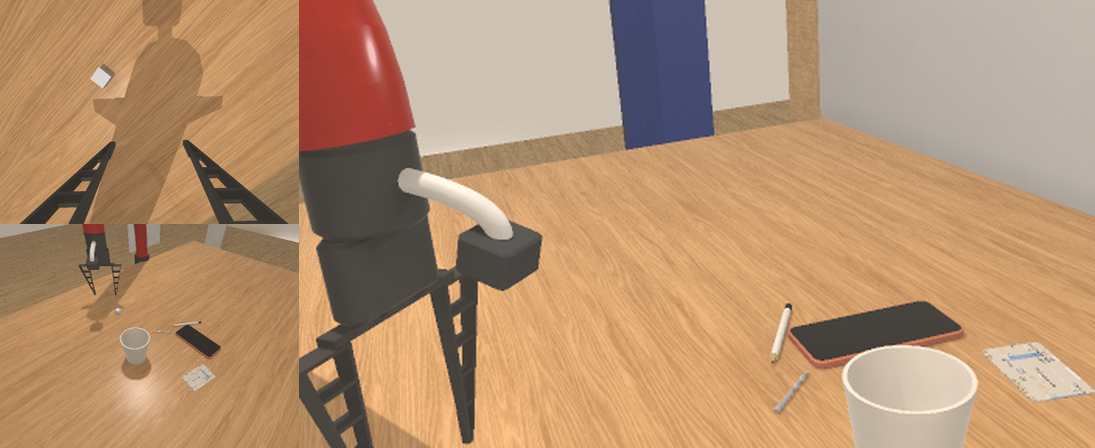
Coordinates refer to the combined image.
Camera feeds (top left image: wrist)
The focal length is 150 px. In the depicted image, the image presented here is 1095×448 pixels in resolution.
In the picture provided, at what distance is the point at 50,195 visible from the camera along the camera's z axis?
9.45 inches

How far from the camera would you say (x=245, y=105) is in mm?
203

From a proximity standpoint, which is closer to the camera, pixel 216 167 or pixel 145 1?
pixel 216 167

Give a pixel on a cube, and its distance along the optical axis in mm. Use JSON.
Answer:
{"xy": [101, 77], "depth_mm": 172}

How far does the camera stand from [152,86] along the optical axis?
0.193 meters

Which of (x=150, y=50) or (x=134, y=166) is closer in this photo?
(x=150, y=50)

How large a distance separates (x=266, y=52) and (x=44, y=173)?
0.350 meters

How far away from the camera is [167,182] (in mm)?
238

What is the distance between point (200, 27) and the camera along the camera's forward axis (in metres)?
0.174

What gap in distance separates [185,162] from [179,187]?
0.154 feet

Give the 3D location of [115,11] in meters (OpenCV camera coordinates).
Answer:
(-0.038, -0.114, 0.168)

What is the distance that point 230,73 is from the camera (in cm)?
19.0

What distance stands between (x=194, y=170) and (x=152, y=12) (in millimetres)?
224

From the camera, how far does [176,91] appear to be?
0.195 m

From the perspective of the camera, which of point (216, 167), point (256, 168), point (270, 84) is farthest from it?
point (256, 168)

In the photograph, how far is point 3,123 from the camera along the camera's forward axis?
0.668ft

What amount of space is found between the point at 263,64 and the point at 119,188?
268 mm

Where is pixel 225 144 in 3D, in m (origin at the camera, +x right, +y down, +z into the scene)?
(0.113, 0.049, 0.220)
